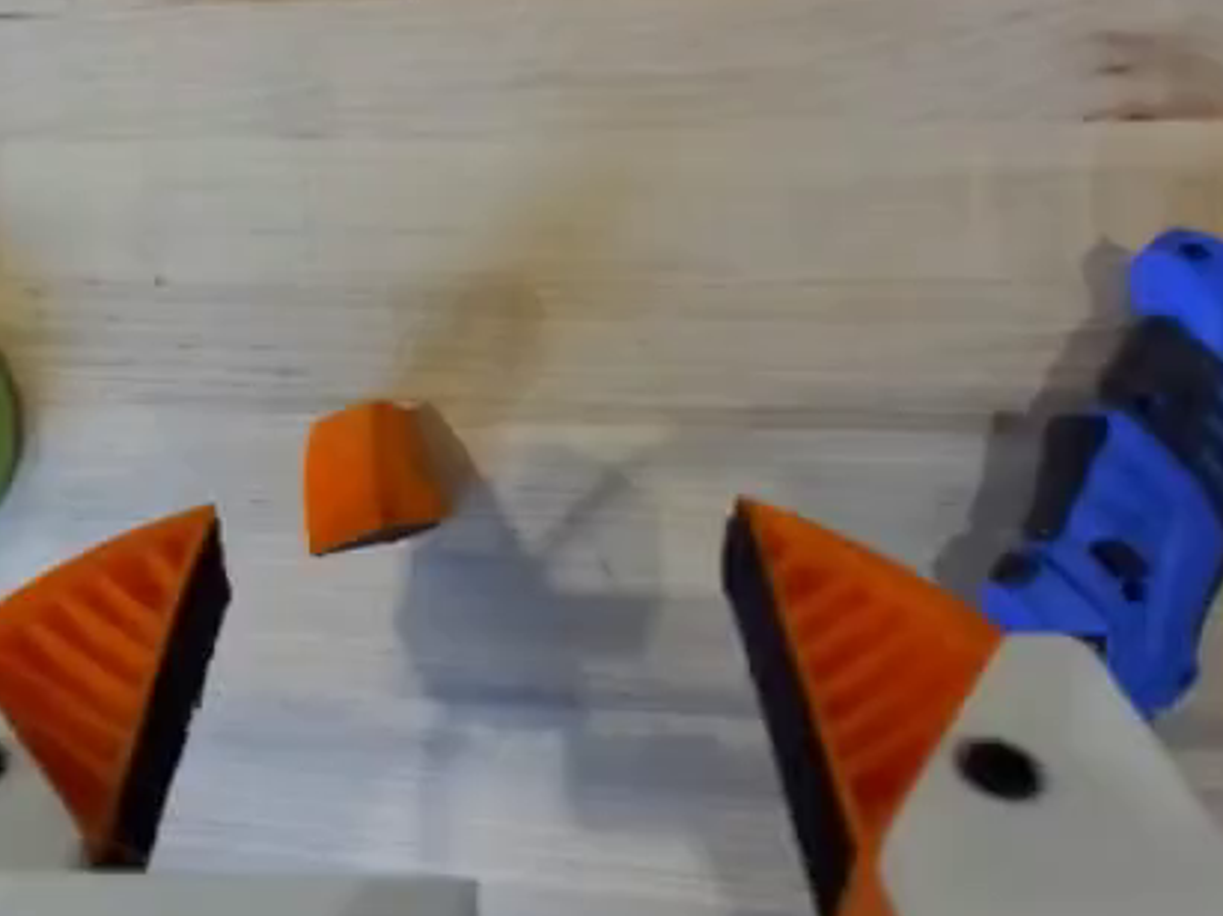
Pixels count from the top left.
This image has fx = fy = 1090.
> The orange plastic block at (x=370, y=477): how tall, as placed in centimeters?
8.8 centimeters.
